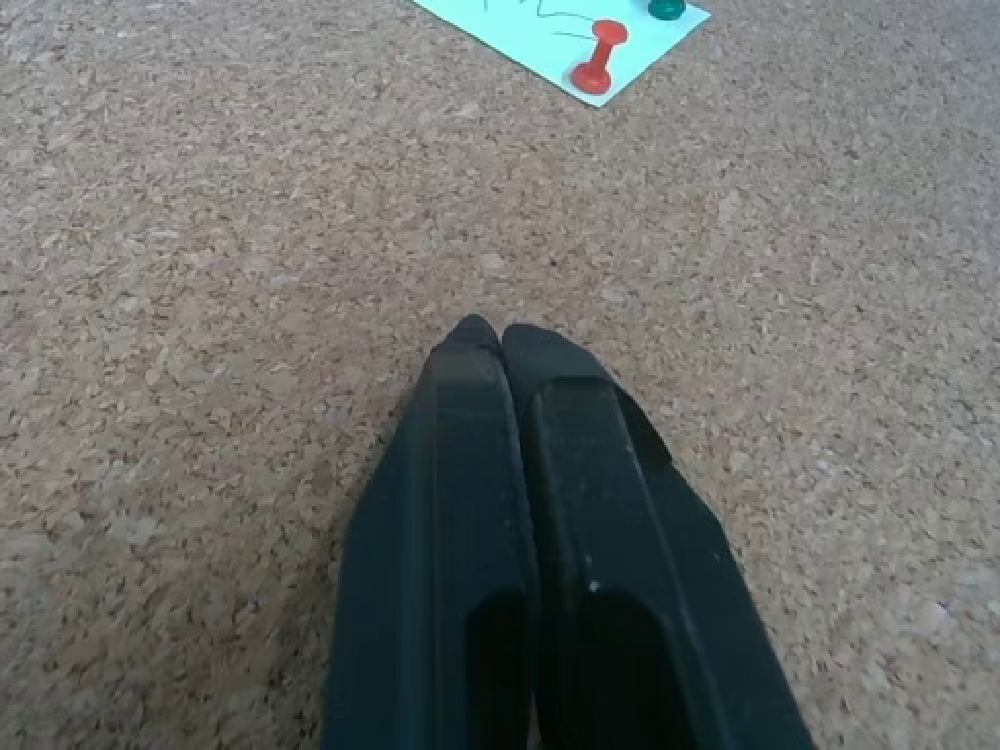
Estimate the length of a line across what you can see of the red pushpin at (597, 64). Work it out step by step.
True span ≈ 1.4 cm
Opposite edges: (586, 92), (616, 22)
Span in the image = √((616 − 586)² + (92 − 22)²) = 76 px
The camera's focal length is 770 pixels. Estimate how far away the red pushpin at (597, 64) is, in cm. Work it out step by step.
Distance = focal length × true span / span in the image = 770 × 1.4 / 76 = 14.2 cm
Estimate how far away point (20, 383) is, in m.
0.096
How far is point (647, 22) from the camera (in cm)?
16.8
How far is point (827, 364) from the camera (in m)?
0.116
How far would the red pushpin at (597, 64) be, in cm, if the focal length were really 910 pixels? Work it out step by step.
Distance = focal length × true span / span in the image = 910 × 1.4 / 76 = 16.8 cm
